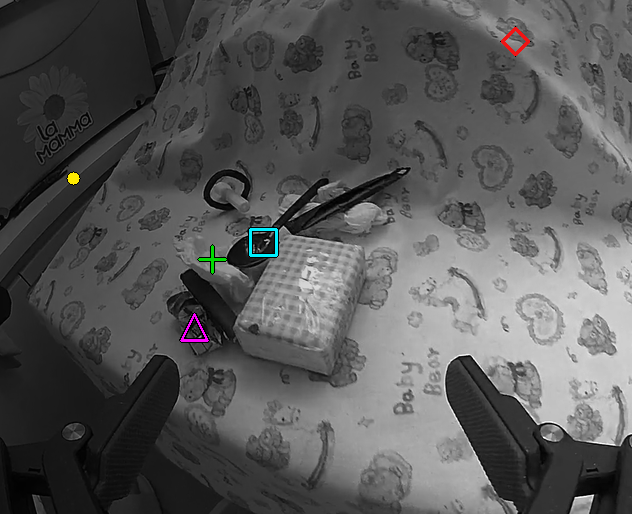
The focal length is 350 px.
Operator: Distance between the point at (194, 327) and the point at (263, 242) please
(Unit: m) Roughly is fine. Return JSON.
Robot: {"answer_m": 0.07}
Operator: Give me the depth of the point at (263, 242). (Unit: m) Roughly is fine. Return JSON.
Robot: {"answer_m": 0.22}
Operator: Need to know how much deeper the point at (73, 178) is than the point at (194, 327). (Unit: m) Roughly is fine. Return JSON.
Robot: {"answer_m": 0.16}
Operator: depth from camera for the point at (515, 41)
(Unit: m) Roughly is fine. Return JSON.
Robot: {"answer_m": 0.18}
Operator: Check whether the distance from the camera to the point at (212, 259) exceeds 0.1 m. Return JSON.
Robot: {"answer": true}
